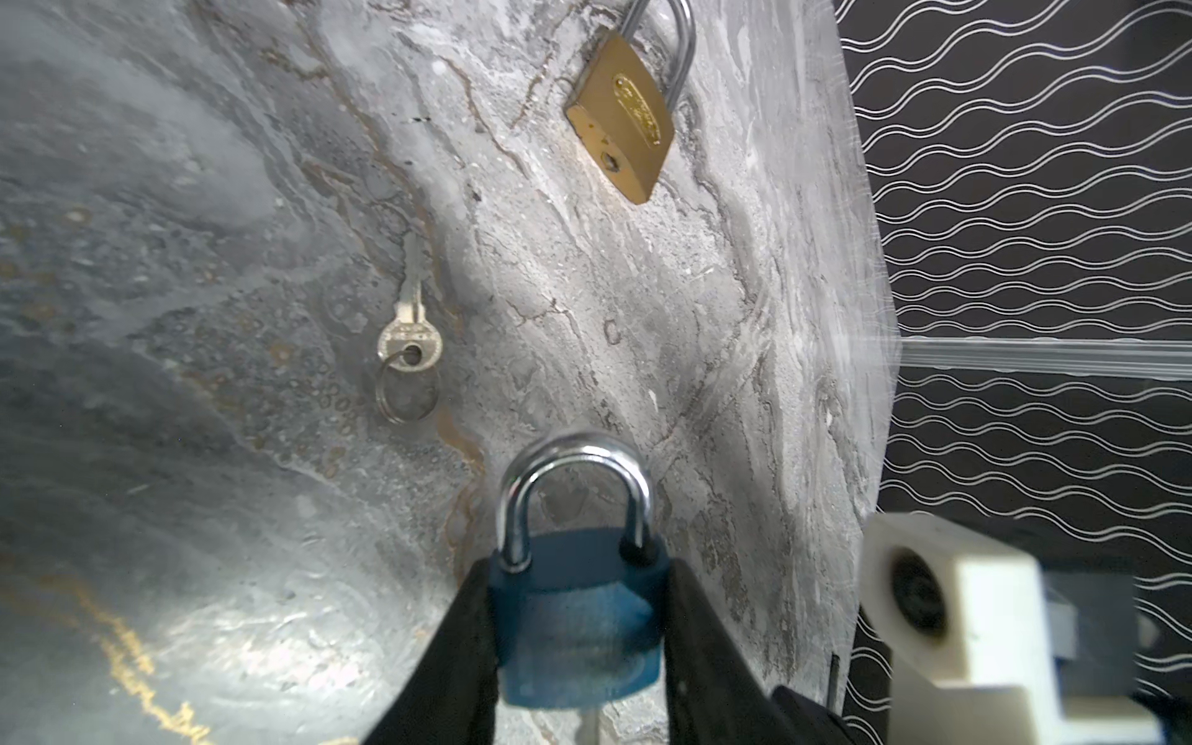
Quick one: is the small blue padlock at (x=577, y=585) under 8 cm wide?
yes

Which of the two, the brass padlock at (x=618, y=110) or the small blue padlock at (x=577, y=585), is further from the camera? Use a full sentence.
Of the brass padlock at (x=618, y=110) and the small blue padlock at (x=577, y=585), the one with the larger depth is the brass padlock.

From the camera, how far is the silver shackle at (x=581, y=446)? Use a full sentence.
Measured from the camera, the silver shackle at (x=581, y=446) is 8.0 cm away.

